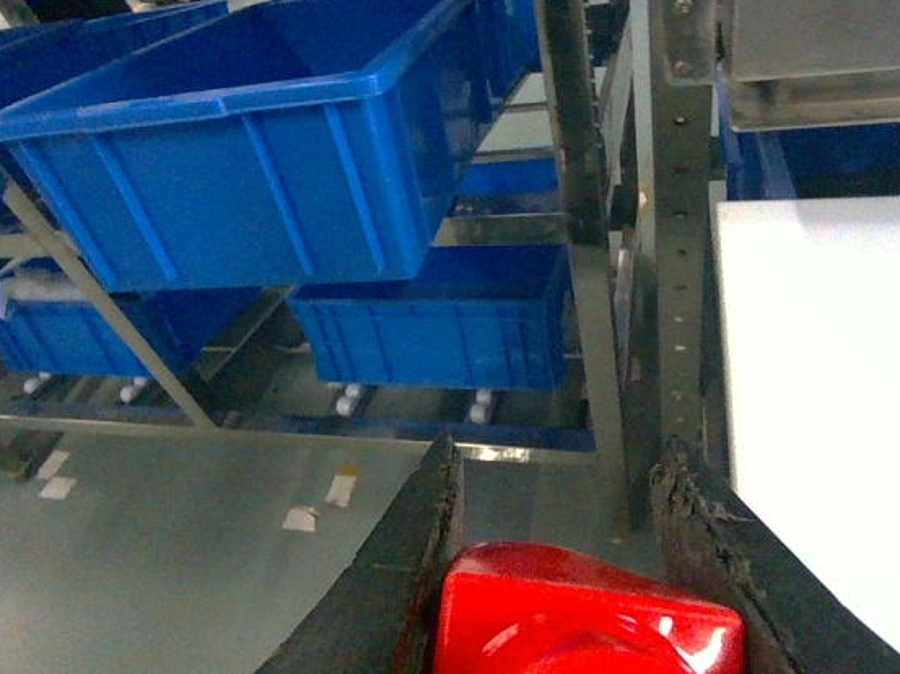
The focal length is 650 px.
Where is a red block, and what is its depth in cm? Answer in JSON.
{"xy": [585, 617], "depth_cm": 6.9}
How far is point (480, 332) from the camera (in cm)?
96.0
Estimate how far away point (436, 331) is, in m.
0.98
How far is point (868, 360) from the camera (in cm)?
36.2
